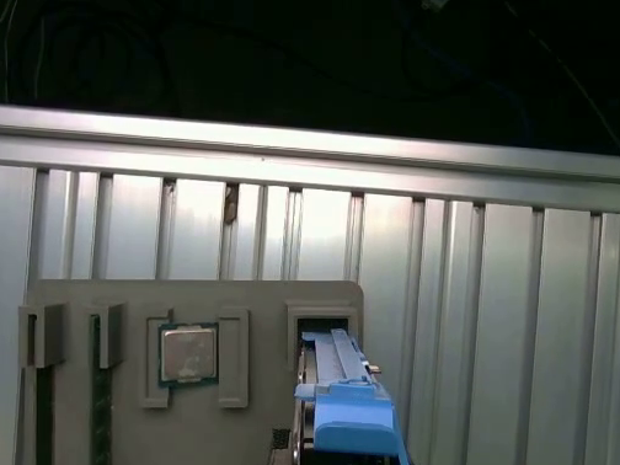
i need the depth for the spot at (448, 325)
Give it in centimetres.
About 31.4 cm
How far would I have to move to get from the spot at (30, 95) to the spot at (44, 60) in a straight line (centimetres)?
About 9.0 cm
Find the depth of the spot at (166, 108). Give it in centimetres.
About 118.0 cm
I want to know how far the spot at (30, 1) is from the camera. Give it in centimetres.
About 119.5 cm
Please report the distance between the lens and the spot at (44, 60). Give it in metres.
About 1.183 m
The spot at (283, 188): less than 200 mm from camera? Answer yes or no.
No
